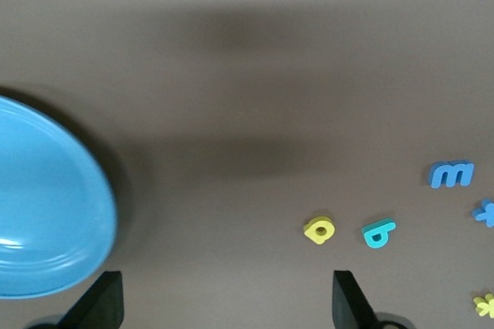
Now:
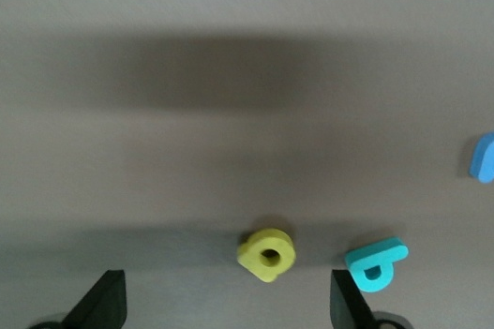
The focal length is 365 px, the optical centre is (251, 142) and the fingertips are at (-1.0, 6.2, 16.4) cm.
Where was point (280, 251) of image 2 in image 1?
[326, 227]
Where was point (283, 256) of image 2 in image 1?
[328, 230]
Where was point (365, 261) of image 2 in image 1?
[372, 231]
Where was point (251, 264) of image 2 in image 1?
[311, 235]
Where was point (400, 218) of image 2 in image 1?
[390, 208]
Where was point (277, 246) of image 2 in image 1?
[325, 225]
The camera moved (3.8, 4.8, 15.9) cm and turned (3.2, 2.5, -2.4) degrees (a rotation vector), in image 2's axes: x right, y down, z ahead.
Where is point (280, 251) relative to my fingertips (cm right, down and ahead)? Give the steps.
Same point in image 1: (326, 227)
Lens distortion: small, but there's too little parallax to triangulate reliably
Estimated depth ≈ 17.7 cm
Right of the camera = (x − centre x) × depth ÷ focal length = (280 − 251) × 17.7 ÷ 365 = 1.4 cm
Down from the camera = (y − centre y) × depth ÷ focal length = (251 − 142) × 17.7 ÷ 365 = 5.3 cm
Offset = (right, down, depth) − fingertips = (1.4, 5.3, 17.7) − (-1.0, 6.2, 16.4) = (2.4, -0.9, 1.3) cm
Between the fingers? maybe
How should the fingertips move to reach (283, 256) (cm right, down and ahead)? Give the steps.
Same point in image 1: (328, 230)
Lens distortion: small, but there's too little parallax to triangulate reliably
Estimated depth ≈ 17.8 cm
Right of the camera = (x − centre x) × depth ÷ focal length = (283 − 251) × 17.8 ÷ 365 = 1.6 cm
Down from the camera = (y − centre y) × depth ÷ focal length = (256 − 142) × 17.8 ÷ 365 = 5.6 cm
Offset = (right, down, depth) − fingertips = (1.6, 5.6, 17.8) − (-1.0, 6.2, 16.4) = (2.6, -0.6, 1.4) cm
Between the fingers? maybe
